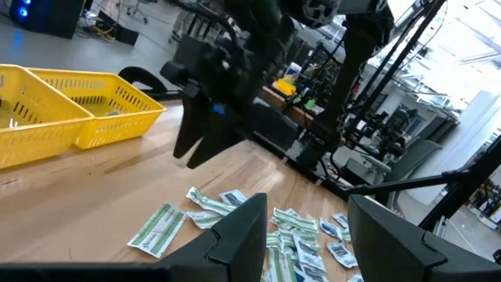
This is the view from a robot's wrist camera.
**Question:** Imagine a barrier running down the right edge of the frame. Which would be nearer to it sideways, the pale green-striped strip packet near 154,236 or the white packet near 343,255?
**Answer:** the white packet

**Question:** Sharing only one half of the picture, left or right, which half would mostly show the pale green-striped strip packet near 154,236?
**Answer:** left

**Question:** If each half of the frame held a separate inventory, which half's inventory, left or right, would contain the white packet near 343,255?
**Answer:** right

